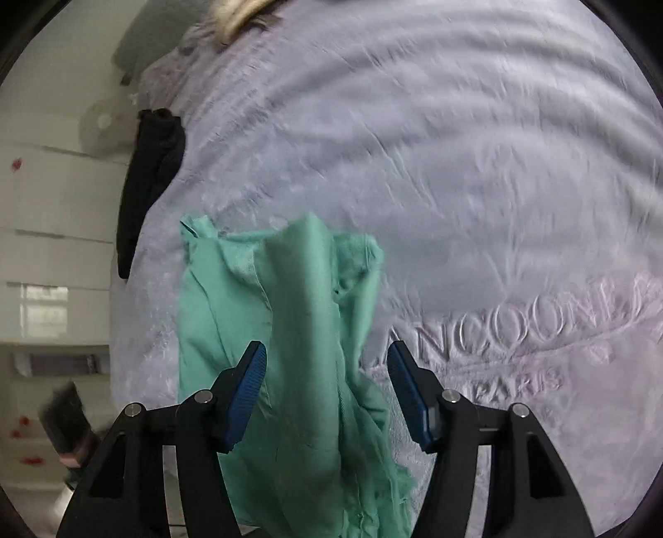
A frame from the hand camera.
Seen from the camera, of point (x=462, y=296) and point (x=356, y=196) the further one is point (x=356, y=196).
The distance of point (x=239, y=289) from point (x=324, y=197) is about 114 mm.
Judging by eye, point (x=245, y=306) is 219 mm from the camera.
Relative to the camera, point (x=239, y=289) sits at a depth of 227 mm.
The z-distance from the camera to point (x=405, y=378) is 87 mm.
